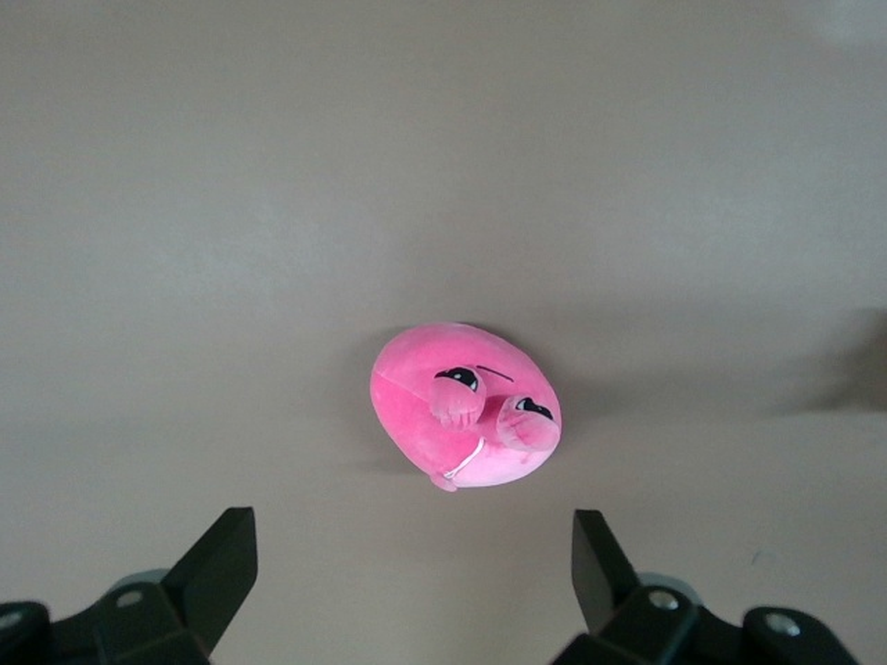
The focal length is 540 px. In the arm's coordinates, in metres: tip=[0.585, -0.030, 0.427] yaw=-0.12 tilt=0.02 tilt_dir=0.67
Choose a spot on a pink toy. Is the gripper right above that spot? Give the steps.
Pink toy: pixel (463, 401)
Spot straight below the gripper: (429, 397)
Offset right in the picture ≈ 0.025 m
Offset up in the picture ≈ -0.002 m
Picture right, in the arm's axes = (cos(yaw), sin(yaw)) = (cos(-0.12), sin(-0.12)) = (0.993, -0.120)
Picture up, in the arm's axes = (-sin(yaw), cos(yaw)) = (0.120, 0.993)
Move = offset right × picture right + offset up × picture up = 0.025 × (0.993, -0.120) + (-0.002) × (0.120, 0.993) = (0.025, -0.005) m
New position = tip + move = (0.585, -0.030) + (0.025, -0.005) = (0.610, -0.035) m
Distance to move = √(0.025² + (-0.005)²) = 0.025 m
Lined up (within 0.02 m)? 0.025 ≥ 0.02, so no
